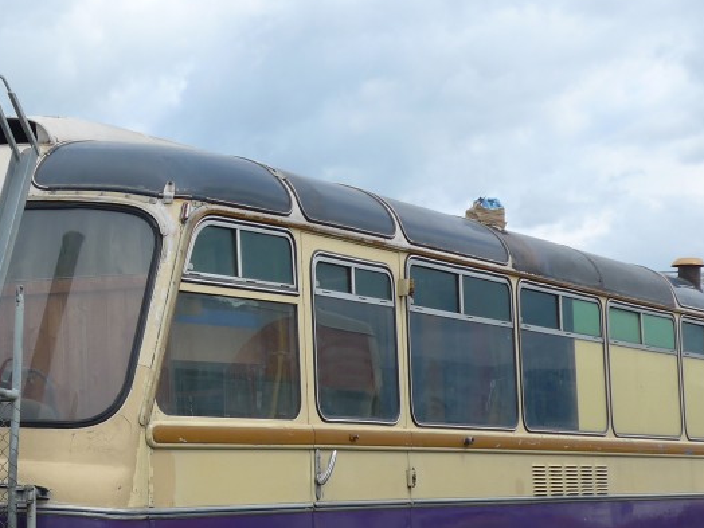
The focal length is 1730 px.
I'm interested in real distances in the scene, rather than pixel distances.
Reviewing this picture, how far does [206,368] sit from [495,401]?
263 centimetres

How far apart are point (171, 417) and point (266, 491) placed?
0.64m

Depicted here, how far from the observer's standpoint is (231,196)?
23.1 feet

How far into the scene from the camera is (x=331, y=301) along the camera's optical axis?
757 centimetres

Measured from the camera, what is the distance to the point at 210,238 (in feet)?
22.5

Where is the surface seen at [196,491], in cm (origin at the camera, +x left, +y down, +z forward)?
(58, 85, 648)

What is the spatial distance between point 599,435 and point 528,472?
42.7 inches

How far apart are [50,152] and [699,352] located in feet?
20.3

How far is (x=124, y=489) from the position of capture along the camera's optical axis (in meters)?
6.16

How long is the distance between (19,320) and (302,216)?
1.72 m

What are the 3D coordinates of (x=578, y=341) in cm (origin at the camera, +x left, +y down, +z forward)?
(-129, 45, 1008)

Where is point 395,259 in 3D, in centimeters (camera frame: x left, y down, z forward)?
(-20, -2, 822)

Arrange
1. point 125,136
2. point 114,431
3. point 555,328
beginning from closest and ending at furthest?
point 114,431 < point 125,136 < point 555,328

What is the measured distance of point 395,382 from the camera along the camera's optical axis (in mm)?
8027

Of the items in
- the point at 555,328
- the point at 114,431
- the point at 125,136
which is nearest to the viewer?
the point at 114,431

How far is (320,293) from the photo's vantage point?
749 centimetres

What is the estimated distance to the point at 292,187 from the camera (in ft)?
24.6

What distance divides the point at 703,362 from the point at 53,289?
21.1 feet

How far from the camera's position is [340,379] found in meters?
7.57

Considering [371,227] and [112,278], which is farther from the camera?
[371,227]

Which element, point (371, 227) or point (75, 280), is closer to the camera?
point (75, 280)

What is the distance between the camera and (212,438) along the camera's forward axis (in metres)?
6.63
